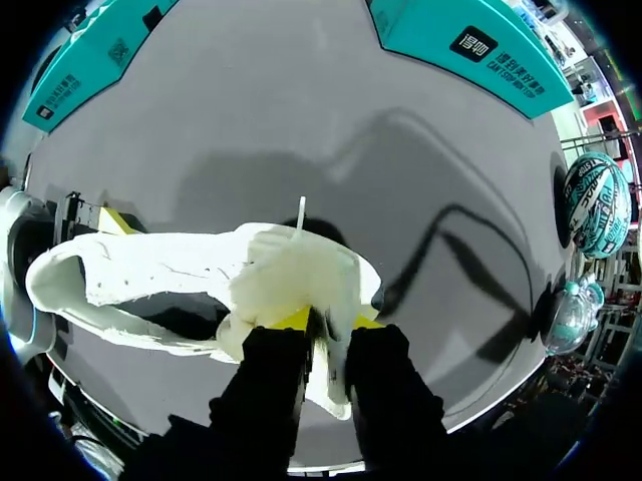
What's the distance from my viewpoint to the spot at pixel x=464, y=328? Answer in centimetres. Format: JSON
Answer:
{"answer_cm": 20.1}
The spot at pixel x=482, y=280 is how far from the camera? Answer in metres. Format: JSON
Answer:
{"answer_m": 0.204}
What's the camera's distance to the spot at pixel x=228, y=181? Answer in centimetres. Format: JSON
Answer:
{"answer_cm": 17.0}
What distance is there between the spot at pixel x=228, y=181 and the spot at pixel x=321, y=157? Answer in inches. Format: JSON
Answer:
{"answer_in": 3.4}
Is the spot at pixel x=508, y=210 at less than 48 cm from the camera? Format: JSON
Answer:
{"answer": true}
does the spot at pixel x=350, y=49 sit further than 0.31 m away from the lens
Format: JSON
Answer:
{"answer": false}
